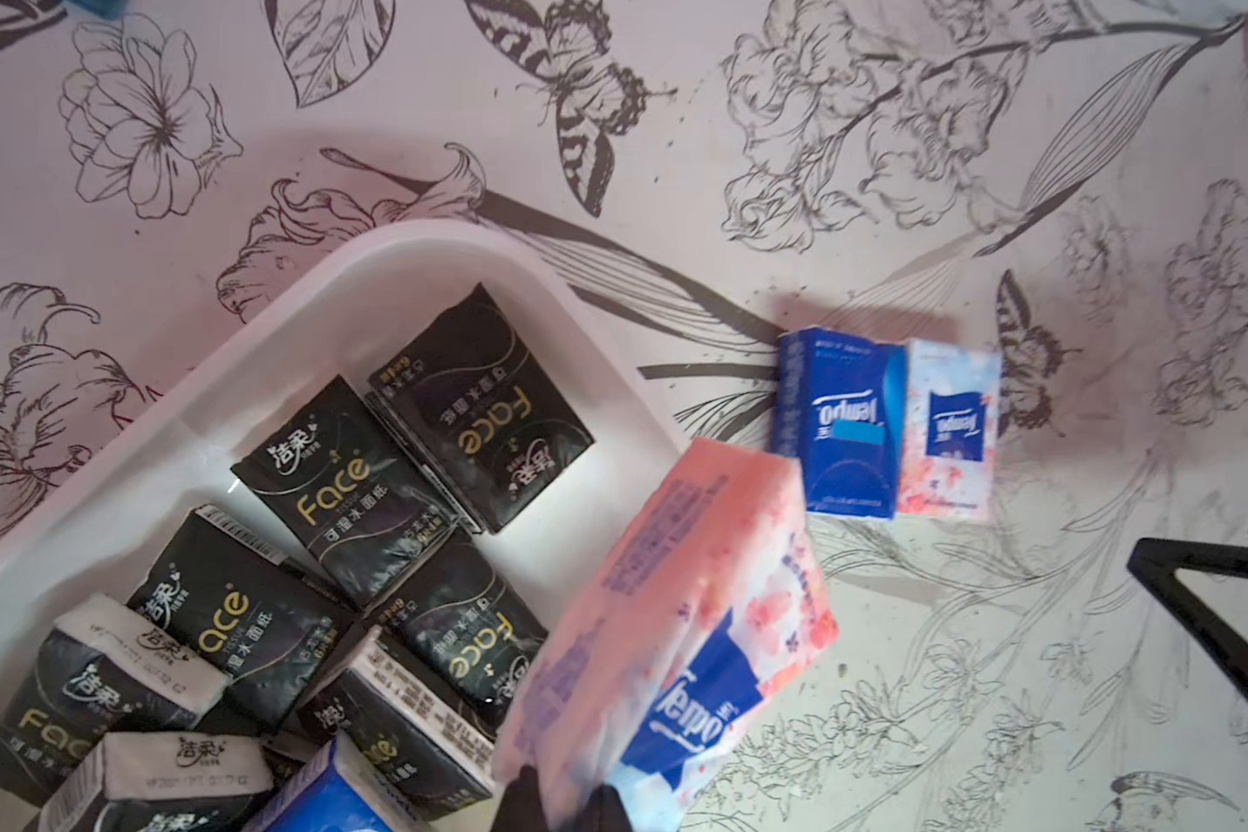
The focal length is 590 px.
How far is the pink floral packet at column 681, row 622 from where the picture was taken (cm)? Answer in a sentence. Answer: The estimated depth of the pink floral packet at column 681, row 622 from the camera is 8.3 cm.
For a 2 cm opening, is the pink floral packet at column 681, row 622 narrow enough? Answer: No
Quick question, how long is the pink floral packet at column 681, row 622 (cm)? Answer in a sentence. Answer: Measured end to end, the pink floral packet at column 681, row 622 is approximately 6.0 cm.
